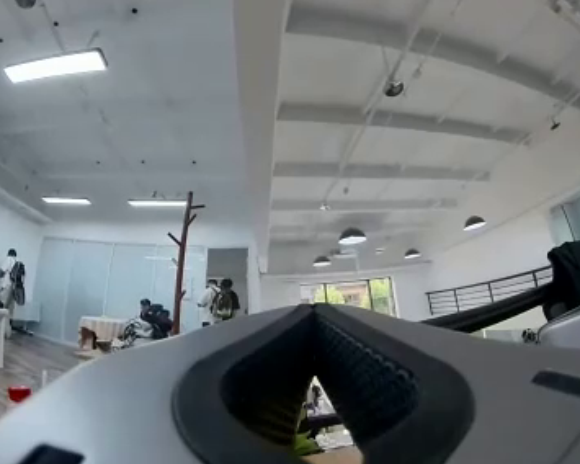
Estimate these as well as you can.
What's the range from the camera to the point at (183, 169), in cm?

491.0 cm

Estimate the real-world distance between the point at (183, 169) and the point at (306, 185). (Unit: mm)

2718 mm

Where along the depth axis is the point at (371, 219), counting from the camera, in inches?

278.8 in

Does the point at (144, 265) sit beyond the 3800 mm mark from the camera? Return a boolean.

True

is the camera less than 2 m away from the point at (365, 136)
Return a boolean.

False

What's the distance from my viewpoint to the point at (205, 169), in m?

4.937 m

